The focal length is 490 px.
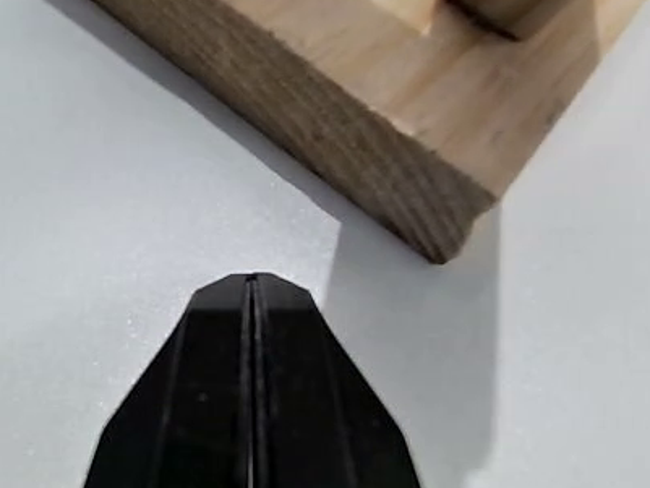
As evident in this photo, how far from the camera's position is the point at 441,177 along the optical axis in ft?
0.343

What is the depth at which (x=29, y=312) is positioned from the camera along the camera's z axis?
90 millimetres

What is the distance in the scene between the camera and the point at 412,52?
0.113 m

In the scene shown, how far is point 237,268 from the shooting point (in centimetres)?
10.5

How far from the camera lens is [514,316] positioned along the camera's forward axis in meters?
0.118

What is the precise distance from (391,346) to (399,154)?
0.040m

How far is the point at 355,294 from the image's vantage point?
110mm

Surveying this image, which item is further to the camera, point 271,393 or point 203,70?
point 203,70

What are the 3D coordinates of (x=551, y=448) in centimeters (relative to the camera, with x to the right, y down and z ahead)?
(4.5, 4.2, 10.5)

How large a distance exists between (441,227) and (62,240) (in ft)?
0.269

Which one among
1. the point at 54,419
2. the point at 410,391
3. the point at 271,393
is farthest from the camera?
the point at 410,391

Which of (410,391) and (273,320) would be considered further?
(410,391)

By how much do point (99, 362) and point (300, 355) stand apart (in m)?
0.047

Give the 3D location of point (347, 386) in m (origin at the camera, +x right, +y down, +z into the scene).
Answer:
(0.003, 0.019, 0.065)

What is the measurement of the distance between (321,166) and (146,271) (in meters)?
0.049

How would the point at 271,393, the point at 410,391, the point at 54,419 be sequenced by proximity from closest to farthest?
1. the point at 271,393
2. the point at 54,419
3. the point at 410,391

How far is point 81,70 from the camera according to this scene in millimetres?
118

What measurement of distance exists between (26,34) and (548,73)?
4.96 inches

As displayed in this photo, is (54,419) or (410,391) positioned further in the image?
(410,391)

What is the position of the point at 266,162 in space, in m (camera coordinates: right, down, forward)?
(-0.014, -0.020, 0.120)

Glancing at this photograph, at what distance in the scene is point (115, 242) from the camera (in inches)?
3.96

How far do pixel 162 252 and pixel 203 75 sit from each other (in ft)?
0.163

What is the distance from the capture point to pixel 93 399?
0.282 feet
